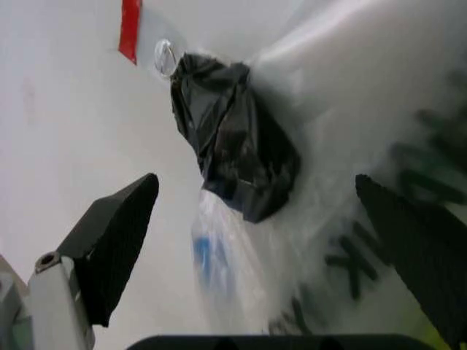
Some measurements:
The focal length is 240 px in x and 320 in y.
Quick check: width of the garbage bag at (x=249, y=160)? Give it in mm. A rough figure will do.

61 mm.

